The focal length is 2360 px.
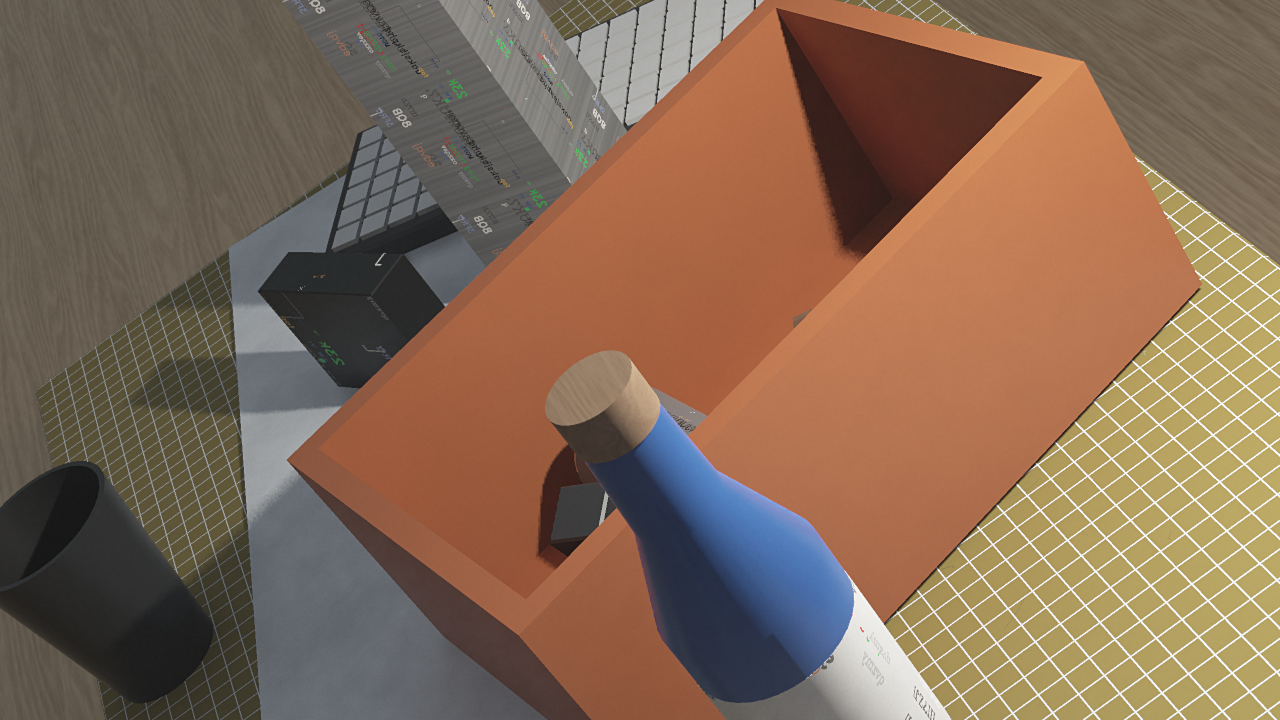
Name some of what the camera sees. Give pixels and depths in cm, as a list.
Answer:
- bottle [733,568]: 71.9 cm
- cup [98,584]: 108.0 cm

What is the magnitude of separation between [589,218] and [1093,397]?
0.228m

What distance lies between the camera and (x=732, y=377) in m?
1.060

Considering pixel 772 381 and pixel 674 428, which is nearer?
pixel 674 428

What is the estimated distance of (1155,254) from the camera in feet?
3.041

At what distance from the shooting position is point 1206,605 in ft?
2.722

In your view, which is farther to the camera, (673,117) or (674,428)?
(673,117)

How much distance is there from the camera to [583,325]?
3.352 ft

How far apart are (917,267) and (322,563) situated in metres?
0.392

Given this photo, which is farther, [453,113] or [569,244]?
[453,113]

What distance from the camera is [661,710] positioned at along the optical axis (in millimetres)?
857

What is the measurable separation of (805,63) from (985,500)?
23.6 cm

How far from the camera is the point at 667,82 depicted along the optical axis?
125.1 cm

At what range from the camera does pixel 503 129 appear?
1.128 metres

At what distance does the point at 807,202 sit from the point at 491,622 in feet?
0.995

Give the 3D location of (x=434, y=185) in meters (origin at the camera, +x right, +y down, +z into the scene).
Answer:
(-0.101, -0.086, 1.161)

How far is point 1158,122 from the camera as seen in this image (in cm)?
212.0

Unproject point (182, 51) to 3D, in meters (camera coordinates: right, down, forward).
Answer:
(-0.670, -0.451, 3.450)
